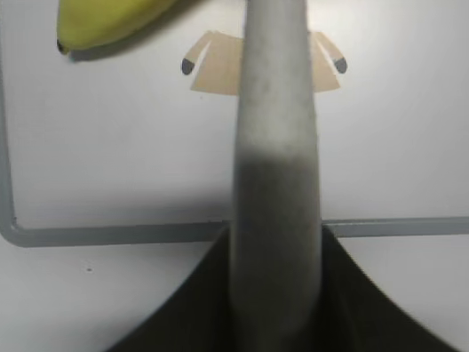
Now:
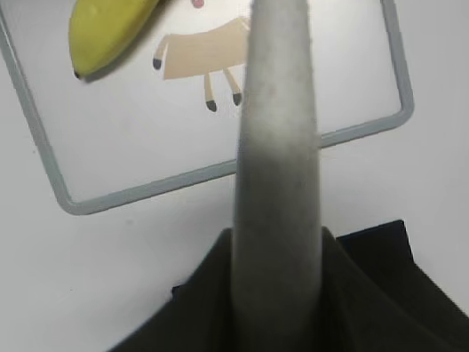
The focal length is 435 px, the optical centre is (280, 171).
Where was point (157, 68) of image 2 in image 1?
[186, 72]
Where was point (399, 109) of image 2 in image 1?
out of view
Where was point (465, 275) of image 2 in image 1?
out of view
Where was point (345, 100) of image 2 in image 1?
[433, 178]
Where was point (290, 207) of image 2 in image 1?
moved
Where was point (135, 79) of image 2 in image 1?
[151, 79]
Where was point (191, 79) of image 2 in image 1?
[231, 97]
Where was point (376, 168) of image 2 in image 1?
[448, 278]
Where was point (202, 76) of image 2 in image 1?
hidden
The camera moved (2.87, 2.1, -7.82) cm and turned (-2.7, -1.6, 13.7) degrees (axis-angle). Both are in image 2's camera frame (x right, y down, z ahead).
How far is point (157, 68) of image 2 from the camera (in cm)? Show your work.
In image 1: (186, 72)
Lens distortion: small
Corrected for the turn = (186, 72) rotated by (2.7, 1.6, -13.7) degrees = (174, 75)
Shift in x = 174 - 157 = 17 px
Pixels from centre = 174 - 280 = -106 px
Depth = (focal length * move right - pixels from centre * move ahead) / shift = (435 * 2.87 - (-106) * (-7.82)) / 17 = (1248.45 - 828.92) / 17 = 419.53 / 17 = 24.7 cm
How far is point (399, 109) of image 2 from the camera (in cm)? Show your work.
In image 1: out of view, so can't triangulate
Estimated depth: about 26.2 cm
